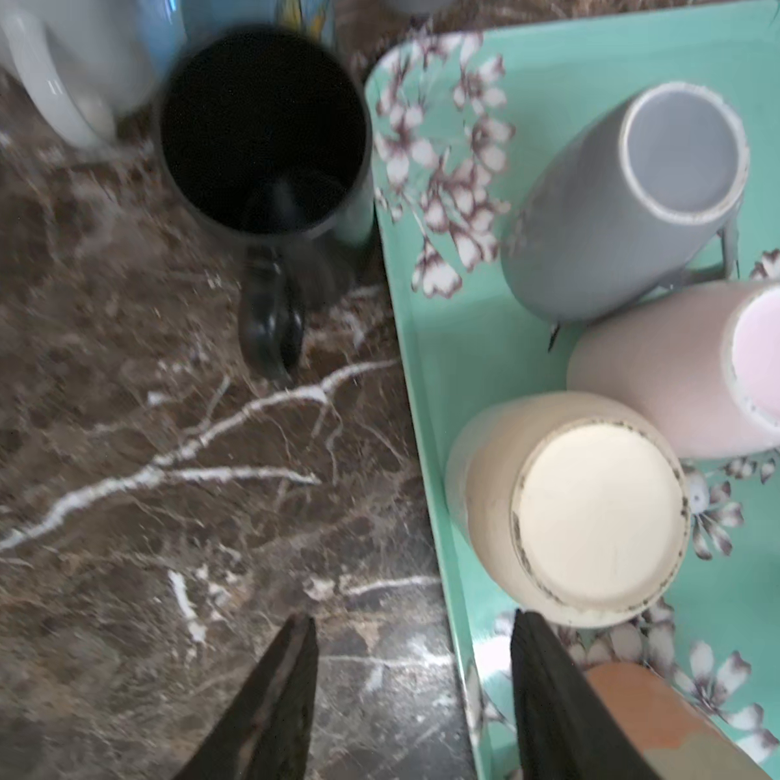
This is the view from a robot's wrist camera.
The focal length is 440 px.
### If the column index for the cream mug at (594,506) were accidentally copied from the upright black mug at (261,128), would it be too large or too small, with columns numbered left to right?
too small

### If the arm must stay on the far side of the upright black mug at (261,128) from the cream mug at (594,506), which side of the upright black mug at (261,128) should it be on, left or right?
left

